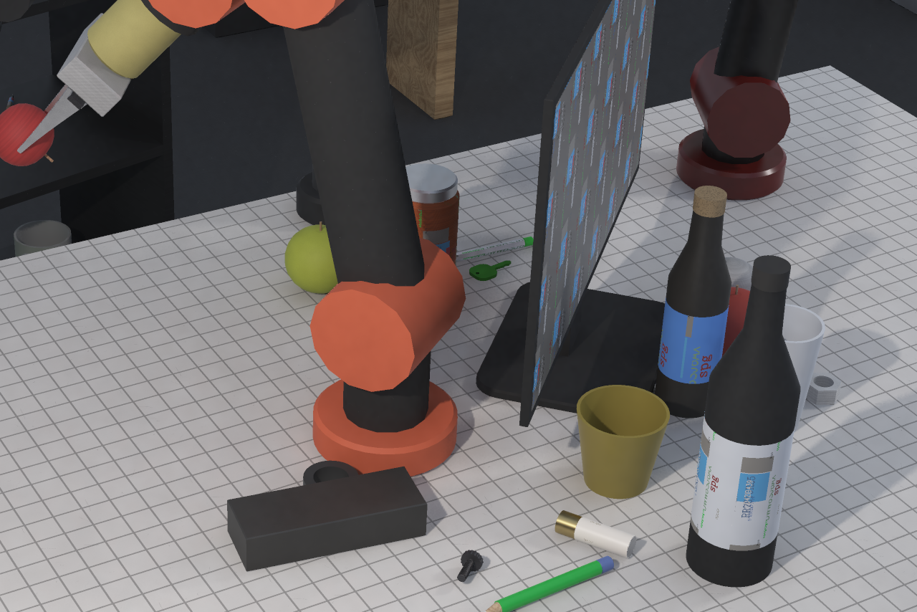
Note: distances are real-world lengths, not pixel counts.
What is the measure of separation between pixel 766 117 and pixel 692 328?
47.3cm

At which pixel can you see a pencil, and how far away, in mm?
(494,249), 2258 mm

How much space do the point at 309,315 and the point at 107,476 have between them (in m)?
0.333

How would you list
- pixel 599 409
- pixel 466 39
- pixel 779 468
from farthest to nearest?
pixel 466 39, pixel 599 409, pixel 779 468

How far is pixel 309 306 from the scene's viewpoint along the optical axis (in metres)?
2.153

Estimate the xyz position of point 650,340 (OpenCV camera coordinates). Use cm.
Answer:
(19.5, 3.5, 211.0)

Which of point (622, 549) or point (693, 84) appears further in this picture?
point (693, 84)

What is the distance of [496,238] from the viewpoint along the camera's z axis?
2292 millimetres

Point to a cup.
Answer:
(620, 438)

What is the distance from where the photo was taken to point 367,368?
1852mm

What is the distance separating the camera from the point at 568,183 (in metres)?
1.820

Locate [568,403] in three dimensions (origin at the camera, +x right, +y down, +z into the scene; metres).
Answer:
(0.106, 0.094, 2.006)

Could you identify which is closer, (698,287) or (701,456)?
(701,456)

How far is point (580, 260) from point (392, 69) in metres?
2.420

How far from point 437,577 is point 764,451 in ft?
0.987

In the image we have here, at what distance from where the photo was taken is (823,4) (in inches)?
190.71

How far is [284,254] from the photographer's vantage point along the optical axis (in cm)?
216.5

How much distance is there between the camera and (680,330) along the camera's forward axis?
196.4cm

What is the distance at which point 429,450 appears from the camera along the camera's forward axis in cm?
189.9
